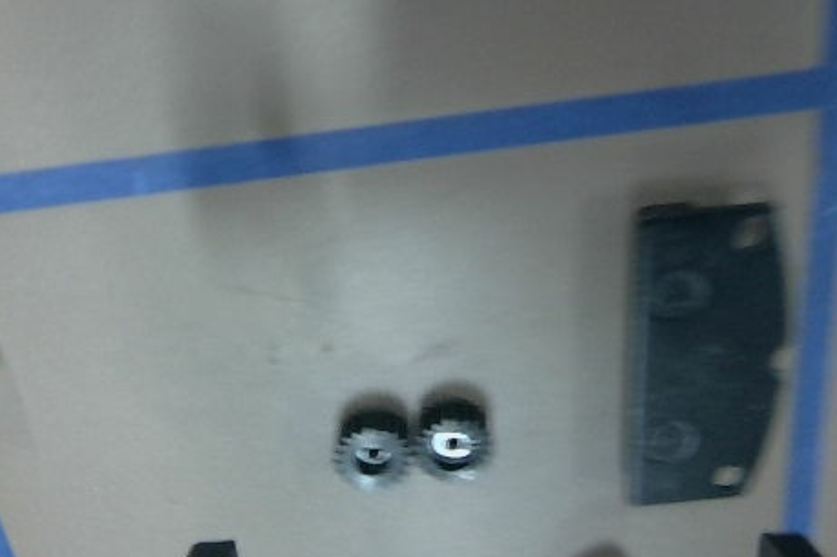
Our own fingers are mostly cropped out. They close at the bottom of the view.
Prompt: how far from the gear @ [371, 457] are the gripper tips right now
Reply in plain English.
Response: It measures 85 millimeters.

